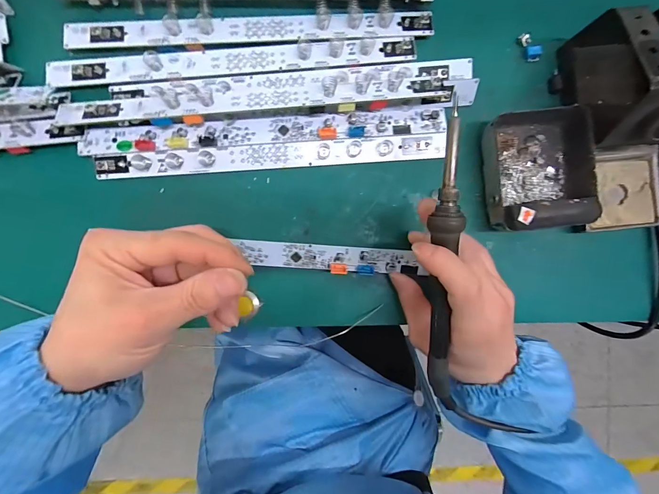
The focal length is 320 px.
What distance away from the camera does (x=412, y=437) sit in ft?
1.319

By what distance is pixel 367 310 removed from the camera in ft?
0.917

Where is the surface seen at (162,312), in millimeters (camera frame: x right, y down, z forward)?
(-84, 33, 162)

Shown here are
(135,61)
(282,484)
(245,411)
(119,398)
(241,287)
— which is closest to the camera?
(241,287)

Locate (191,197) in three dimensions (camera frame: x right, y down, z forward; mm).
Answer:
(-115, -41, 269)

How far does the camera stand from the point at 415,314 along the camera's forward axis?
25.7 cm

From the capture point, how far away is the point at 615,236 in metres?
0.309

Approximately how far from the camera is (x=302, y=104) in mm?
246

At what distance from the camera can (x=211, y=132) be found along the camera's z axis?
0.839 feet

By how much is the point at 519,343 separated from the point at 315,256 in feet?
0.590

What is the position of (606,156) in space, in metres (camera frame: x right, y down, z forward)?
(0.231, -0.076, 0.268)

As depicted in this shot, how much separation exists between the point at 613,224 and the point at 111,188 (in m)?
0.419

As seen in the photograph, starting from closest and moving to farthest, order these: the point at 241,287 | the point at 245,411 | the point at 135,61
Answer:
the point at 241,287 → the point at 135,61 → the point at 245,411

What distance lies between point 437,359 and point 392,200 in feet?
0.431

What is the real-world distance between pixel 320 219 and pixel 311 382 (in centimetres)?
20.2

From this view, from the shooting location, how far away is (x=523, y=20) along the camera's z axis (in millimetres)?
277

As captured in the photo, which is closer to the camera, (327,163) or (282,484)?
(327,163)

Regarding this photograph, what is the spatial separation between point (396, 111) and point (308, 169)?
0.086m

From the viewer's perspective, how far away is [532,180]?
0.268 metres

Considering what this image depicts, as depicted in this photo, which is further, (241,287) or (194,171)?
(194,171)

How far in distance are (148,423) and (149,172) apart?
1.103 metres

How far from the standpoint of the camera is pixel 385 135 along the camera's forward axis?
0.863 ft

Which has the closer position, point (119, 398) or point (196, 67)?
point (119, 398)
